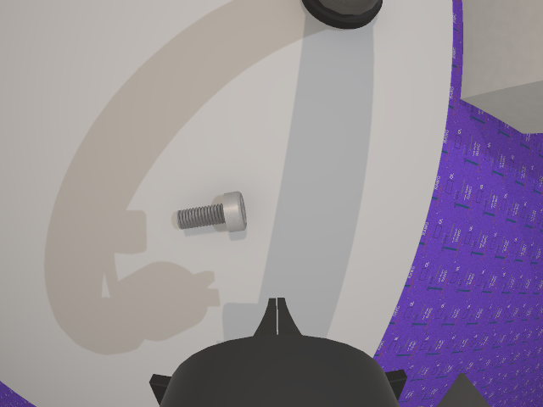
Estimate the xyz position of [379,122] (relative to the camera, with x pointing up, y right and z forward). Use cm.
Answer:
(8.5, 11.3, 26.1)

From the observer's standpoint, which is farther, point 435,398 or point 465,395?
point 435,398

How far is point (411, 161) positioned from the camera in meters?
0.27

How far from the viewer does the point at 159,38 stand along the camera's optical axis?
0.24m

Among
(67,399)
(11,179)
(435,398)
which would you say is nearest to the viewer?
(11,179)

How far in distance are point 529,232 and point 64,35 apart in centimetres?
209.5

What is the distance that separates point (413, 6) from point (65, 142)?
0.45m

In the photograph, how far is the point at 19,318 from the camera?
0.31 metres

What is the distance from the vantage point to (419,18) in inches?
9.35

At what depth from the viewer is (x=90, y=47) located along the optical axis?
0.790 feet

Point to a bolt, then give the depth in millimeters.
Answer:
(216, 214), 249 millimeters

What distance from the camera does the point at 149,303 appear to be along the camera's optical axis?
0.30 meters

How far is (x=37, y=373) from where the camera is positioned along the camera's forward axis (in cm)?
33.5

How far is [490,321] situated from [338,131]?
1.84 metres

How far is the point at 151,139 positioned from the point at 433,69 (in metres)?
0.33

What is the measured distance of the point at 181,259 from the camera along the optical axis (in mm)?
286

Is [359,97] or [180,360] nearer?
[359,97]

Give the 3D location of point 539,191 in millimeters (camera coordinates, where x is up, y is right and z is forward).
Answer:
(75, 1626, 1077)
